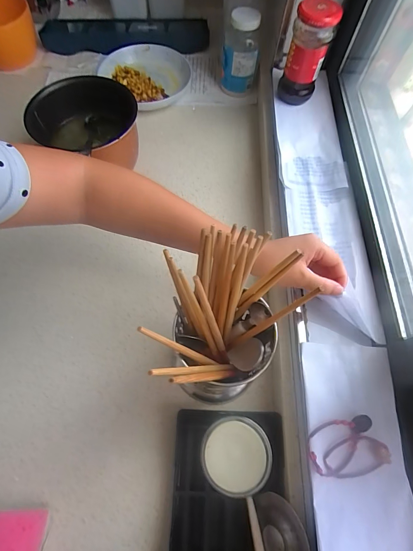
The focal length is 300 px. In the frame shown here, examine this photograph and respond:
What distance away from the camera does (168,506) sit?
0.37 m

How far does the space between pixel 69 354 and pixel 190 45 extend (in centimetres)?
74.9

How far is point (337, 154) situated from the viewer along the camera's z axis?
1.634 feet

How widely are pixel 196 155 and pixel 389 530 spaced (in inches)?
23.73

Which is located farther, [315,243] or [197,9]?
[197,9]

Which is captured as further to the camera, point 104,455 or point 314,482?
point 104,455

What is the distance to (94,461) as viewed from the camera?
384 mm

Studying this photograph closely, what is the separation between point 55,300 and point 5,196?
242mm

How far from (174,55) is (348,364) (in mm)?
718

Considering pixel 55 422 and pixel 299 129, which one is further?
pixel 299 129

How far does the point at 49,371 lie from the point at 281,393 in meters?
0.32

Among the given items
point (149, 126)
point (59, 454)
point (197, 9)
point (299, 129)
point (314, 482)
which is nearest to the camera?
point (314, 482)

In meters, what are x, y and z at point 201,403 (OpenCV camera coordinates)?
(-0.007, 0.176, 0.415)

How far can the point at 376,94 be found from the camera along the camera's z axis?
57.1 cm

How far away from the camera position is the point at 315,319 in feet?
1.34

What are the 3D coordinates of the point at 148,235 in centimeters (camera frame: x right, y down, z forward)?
(-7.0, -4.9, 36.2)

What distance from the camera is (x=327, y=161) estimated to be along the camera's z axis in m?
0.50

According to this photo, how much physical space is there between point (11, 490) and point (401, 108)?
978 millimetres

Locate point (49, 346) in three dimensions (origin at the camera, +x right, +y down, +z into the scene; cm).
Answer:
(-22.8, 10.4, 43.8)

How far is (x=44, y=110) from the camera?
0.52m

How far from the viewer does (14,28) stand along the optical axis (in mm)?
610

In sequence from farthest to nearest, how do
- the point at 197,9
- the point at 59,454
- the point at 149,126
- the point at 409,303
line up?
the point at 197,9, the point at 149,126, the point at 59,454, the point at 409,303

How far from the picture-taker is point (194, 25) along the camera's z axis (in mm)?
741
